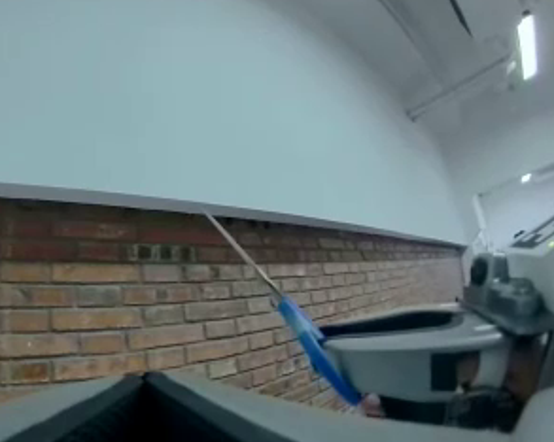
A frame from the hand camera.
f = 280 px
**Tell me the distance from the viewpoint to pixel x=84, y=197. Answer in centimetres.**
Somewhere near 52.5 centimetres.

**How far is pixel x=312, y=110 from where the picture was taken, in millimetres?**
Its depth is about 1453 millimetres.

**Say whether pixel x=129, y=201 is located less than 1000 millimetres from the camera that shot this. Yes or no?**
yes

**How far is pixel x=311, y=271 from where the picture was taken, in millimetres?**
Around 1288 millimetres.

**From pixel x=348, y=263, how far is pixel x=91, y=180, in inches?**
It comes to 53.4 inches.

